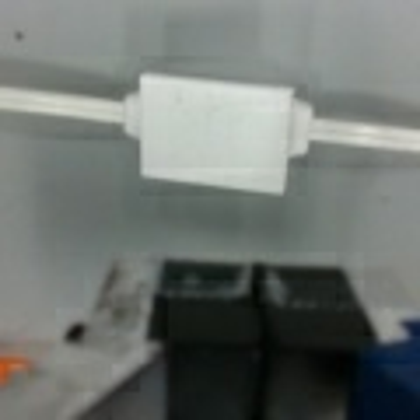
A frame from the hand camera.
From end to end, how long is the white block located at 222,134 in cm? Leave out the unit.
4.4
What does the white block located at 222,134 measure across in cm? Leave out the unit.
2.9
What distance separates the white block located at 222,134 from the camera in cm? Leave out the unit.
15.2
